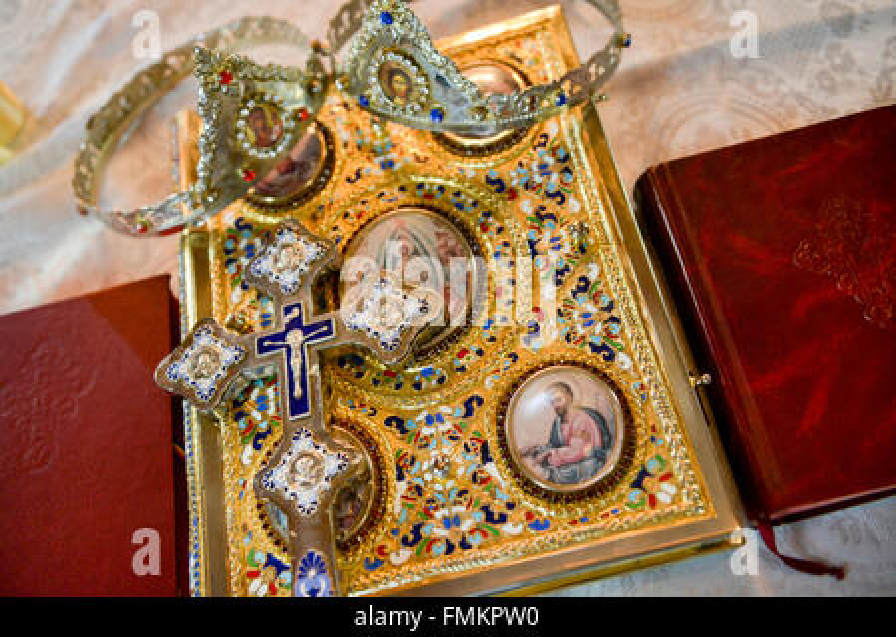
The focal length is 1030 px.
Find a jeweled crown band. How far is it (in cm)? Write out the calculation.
Position in the image: (150, 96)
Edges: (96, 215), (263, 16)
Size in pixels = √((263 − 96)² + (215 − 16)²) = 260 px
Actual size ≈ 17.0 cm
Distance from the camera = focal length × actual size ÷ size in pixels = 1030 × 17.0 ÷ 260 = 67.3 cm
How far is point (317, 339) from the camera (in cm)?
55.8
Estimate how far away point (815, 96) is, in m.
0.62
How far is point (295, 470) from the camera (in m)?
0.53
